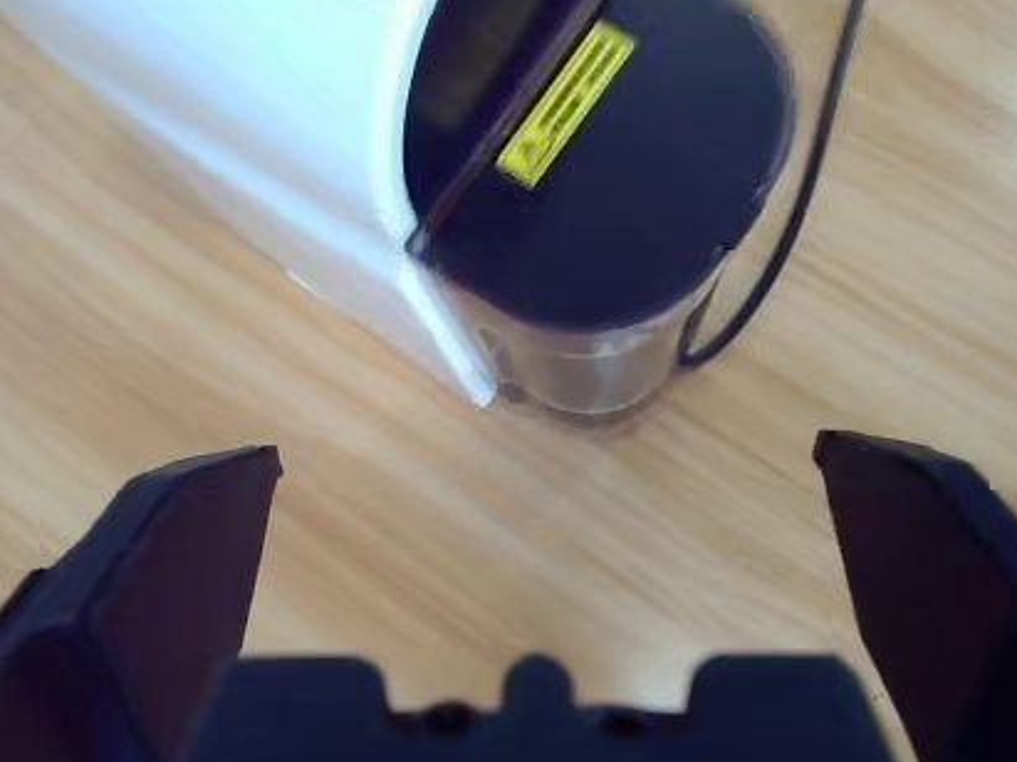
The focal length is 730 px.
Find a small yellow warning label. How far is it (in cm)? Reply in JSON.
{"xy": [605, 48], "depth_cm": 19.4}
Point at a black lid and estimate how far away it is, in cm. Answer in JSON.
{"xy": [590, 241], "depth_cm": 18.9}
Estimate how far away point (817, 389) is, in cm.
34.9
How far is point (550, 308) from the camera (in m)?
0.19
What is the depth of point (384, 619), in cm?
35.1
